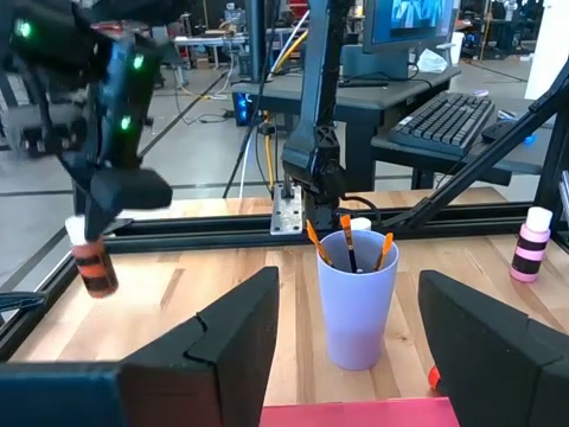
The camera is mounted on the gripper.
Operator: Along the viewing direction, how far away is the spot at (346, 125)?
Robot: about 0.892 metres
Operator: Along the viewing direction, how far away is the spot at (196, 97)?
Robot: about 5.019 metres
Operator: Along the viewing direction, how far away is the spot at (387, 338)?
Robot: about 0.422 metres
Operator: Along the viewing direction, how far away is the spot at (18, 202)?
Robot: about 2.877 metres
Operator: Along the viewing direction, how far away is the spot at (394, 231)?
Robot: about 0.593 metres
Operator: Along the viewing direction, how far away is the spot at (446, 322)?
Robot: about 0.085 metres
